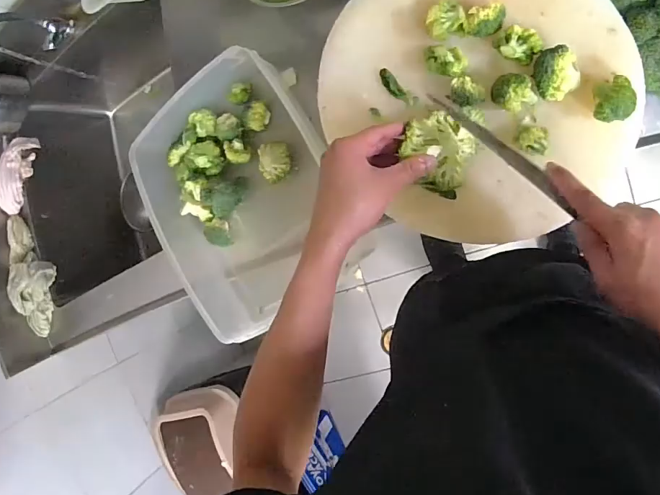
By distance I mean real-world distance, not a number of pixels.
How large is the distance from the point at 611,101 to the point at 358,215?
0.893 ft

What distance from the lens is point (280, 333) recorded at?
0.374 metres

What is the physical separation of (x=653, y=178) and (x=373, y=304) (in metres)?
0.988

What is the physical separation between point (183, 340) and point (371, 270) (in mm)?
648

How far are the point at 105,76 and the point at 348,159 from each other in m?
1.098

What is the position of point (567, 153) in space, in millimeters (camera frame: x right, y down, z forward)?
(708, -305, 1206)

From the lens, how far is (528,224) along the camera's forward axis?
436mm

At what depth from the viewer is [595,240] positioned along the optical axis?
0.294 metres

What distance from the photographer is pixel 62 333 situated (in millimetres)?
882

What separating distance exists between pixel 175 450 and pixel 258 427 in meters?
0.851

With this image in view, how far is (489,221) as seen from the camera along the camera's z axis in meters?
0.448

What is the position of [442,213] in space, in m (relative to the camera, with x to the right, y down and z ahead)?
(0.118, -0.037, 0.462)

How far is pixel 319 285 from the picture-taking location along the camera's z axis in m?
0.376

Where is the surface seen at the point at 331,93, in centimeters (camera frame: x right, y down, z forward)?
(-0.5, -17.5, 49.0)

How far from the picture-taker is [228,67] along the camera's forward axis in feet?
2.044

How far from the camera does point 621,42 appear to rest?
372 mm

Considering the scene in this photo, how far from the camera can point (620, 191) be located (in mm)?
1176
